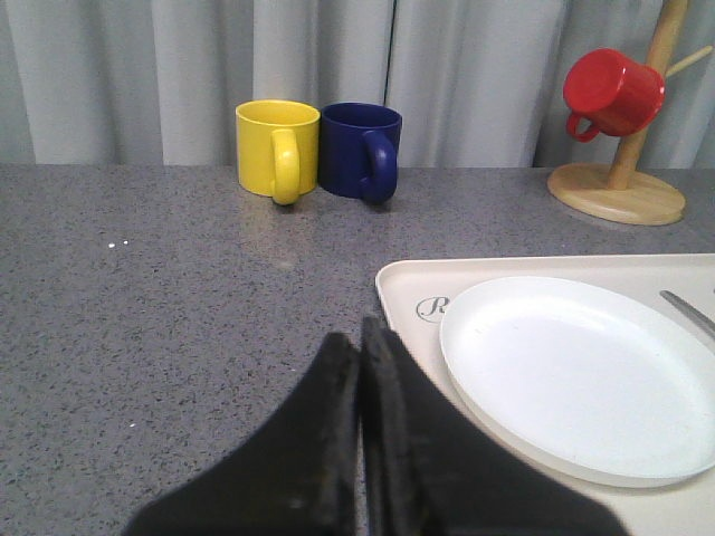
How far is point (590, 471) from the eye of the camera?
295 mm

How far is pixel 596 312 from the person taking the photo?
0.42 meters

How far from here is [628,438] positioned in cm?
32.7

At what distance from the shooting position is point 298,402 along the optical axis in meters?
0.09

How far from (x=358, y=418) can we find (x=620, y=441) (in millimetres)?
281

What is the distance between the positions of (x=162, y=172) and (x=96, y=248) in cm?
17.2

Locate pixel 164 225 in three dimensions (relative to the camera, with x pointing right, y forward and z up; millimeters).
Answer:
(-183, 518, 17)

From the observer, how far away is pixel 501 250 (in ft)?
1.71

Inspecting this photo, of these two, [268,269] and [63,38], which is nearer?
[268,269]

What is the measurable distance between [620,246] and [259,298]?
35.6 cm

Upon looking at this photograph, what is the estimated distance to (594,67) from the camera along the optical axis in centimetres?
53.7

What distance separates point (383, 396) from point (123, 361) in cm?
31.1

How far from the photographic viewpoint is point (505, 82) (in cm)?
65.1

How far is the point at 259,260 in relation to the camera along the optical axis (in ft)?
1.56

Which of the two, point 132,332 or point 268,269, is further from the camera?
point 268,269

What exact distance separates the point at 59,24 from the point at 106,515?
494 millimetres

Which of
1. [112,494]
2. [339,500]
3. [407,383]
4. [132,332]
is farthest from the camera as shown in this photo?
[132,332]

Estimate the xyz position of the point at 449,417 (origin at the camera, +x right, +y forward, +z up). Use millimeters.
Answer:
(14, 82, -26)

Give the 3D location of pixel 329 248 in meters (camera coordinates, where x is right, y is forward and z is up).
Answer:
(-0.027, 0.500, -0.005)

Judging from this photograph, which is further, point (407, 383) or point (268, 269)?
point (268, 269)

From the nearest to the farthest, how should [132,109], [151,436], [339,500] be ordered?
[339,500], [151,436], [132,109]

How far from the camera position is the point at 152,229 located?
508 millimetres

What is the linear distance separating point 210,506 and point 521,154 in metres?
0.69
